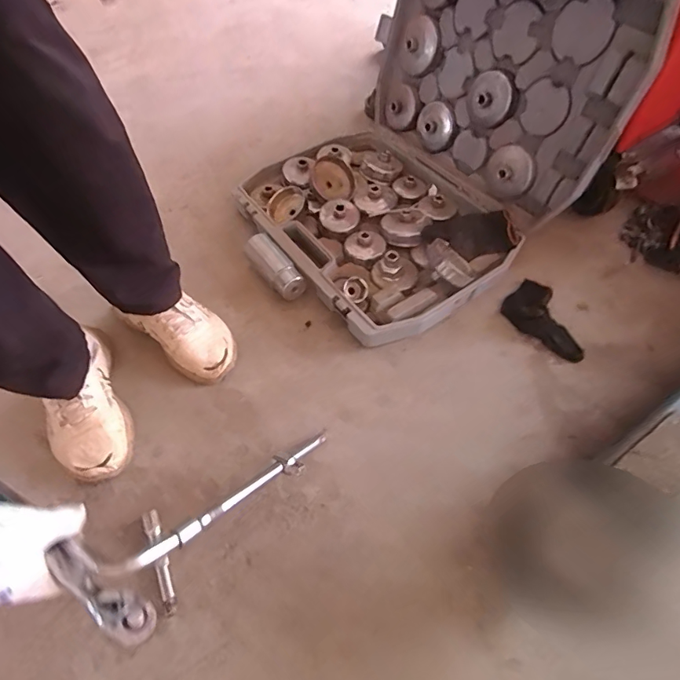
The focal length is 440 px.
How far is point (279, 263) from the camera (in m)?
0.759
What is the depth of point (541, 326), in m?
0.698
